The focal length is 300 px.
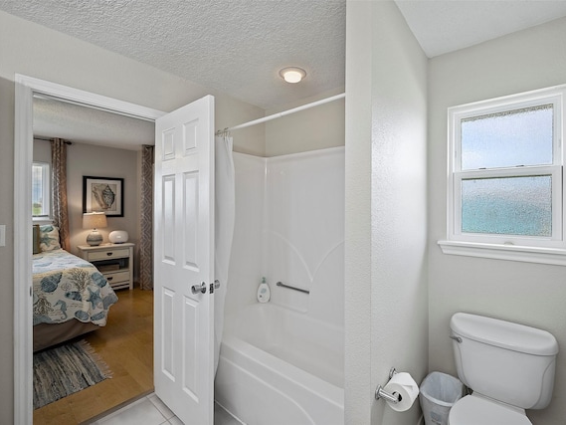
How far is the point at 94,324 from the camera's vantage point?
3.22 metres

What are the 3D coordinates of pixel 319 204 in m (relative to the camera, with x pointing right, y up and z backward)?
(0.31, 0.07, -2.48)

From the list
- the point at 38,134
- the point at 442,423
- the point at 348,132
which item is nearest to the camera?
the point at 348,132

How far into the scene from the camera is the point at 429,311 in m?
1.96

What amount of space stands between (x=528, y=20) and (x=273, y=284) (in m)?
2.56

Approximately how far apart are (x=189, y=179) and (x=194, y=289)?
2.27 ft

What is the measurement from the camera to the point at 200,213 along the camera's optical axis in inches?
73.7

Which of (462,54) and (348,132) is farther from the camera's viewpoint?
(462,54)

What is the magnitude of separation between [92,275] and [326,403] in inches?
112

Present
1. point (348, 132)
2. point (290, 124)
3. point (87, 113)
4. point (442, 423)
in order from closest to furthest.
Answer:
point (348, 132)
point (442, 423)
point (290, 124)
point (87, 113)

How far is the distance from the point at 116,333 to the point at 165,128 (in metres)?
2.44

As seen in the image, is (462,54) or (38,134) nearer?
(462,54)

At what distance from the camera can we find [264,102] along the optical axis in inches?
108

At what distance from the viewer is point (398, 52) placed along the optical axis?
1.47 metres

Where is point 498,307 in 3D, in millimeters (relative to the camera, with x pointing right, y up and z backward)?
(1263, -552, -1688)

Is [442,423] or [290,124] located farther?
[290,124]

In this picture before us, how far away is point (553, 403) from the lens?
154 centimetres

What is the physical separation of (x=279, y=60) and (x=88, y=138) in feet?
13.0

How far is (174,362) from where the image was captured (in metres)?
2.08

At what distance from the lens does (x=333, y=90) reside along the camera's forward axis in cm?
242

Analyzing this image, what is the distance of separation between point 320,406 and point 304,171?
5.59ft

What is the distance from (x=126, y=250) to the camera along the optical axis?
5068mm

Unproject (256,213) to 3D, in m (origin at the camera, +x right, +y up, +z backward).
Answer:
(-0.25, -0.01, -2.83)
